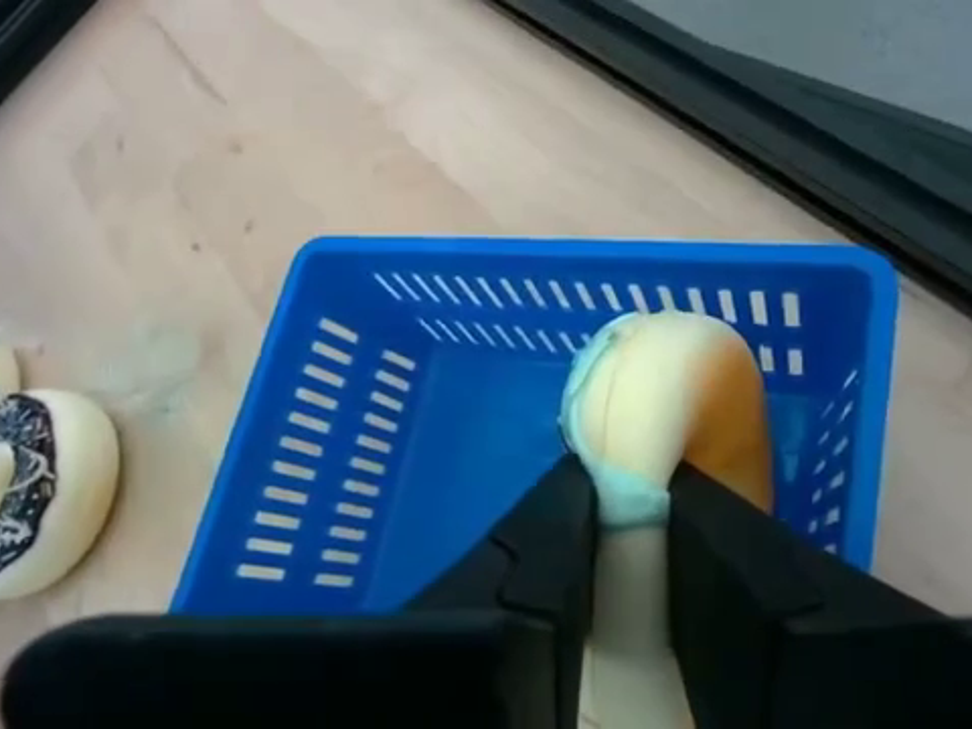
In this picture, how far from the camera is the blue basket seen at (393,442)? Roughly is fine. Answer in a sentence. The camera depth at the blue basket is 0.21 m.
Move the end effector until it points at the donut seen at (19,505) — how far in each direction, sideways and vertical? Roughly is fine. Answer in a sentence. The lateral and vertical move bringing the gripper in line with the donut seen at (19,505) is 0.21 m left and 0.07 m down.
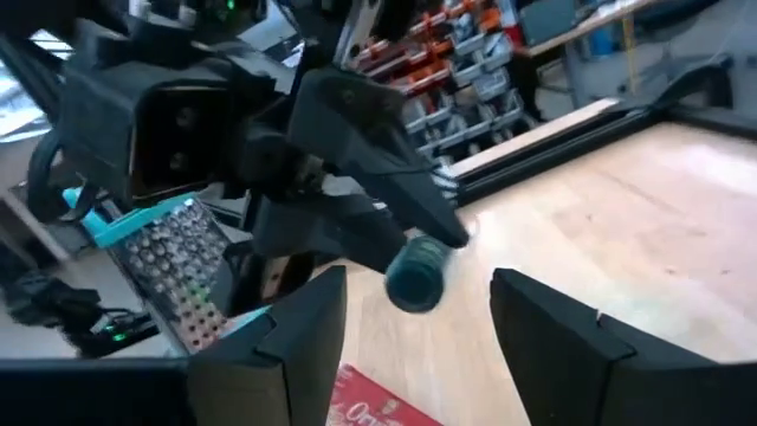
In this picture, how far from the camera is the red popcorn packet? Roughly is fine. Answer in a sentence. The camera depth at the red popcorn packet is 0.29 m.
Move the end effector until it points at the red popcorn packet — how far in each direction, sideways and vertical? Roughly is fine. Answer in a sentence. The lateral and vertical move bringing the gripper in line with the red popcorn packet is 0.02 m left and 0.18 m down.
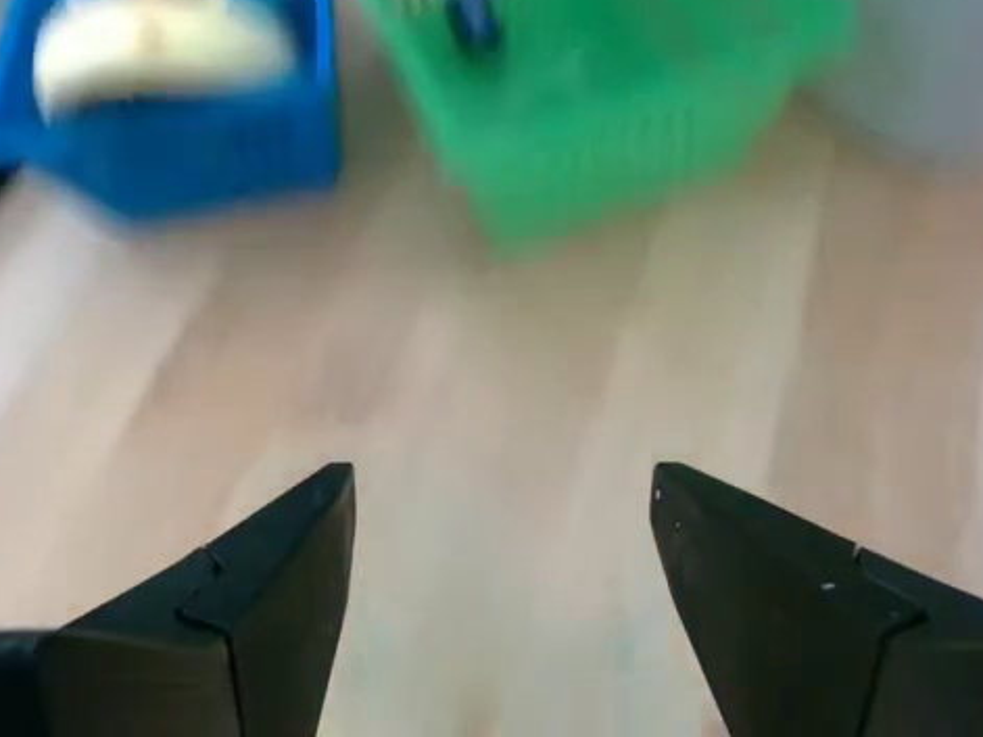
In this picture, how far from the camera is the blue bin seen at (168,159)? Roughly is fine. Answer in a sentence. The camera depth at the blue bin is 0.22 m.
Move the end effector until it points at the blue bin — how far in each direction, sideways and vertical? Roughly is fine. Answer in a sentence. The lateral and vertical move bringing the gripper in line with the blue bin is 0.10 m left and 0.04 m up.
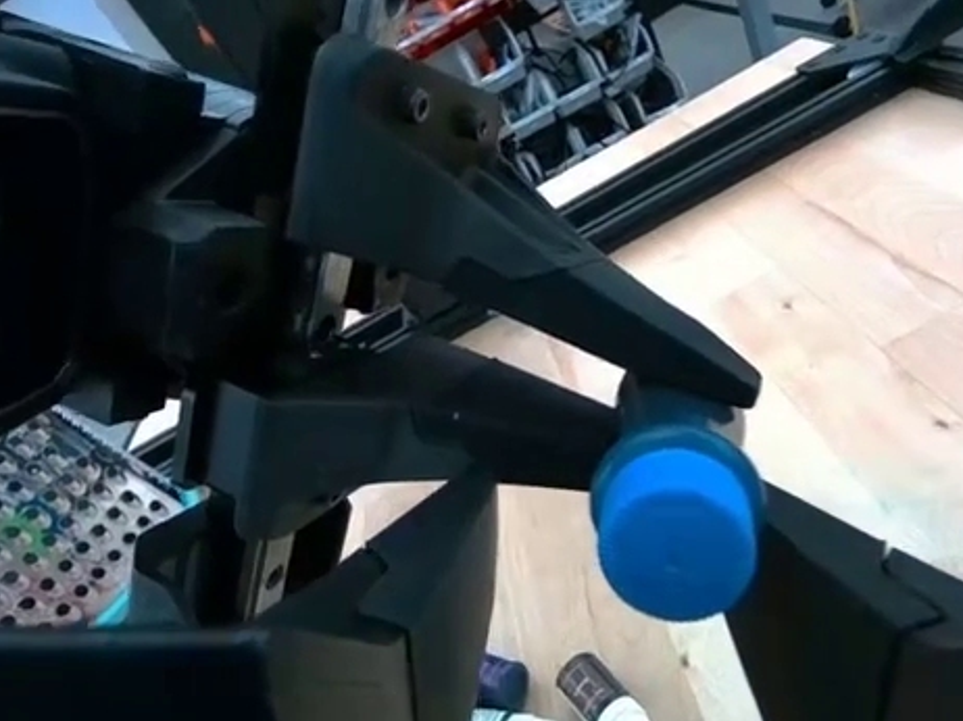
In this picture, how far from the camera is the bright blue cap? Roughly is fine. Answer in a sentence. The camera depth at the bright blue cap is 0.07 m.
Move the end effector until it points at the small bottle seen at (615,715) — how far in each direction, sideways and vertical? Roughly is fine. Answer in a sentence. The lateral and vertical move bringing the gripper in line with the small bottle seen at (615,715) is 0.02 m right and 0.13 m down.
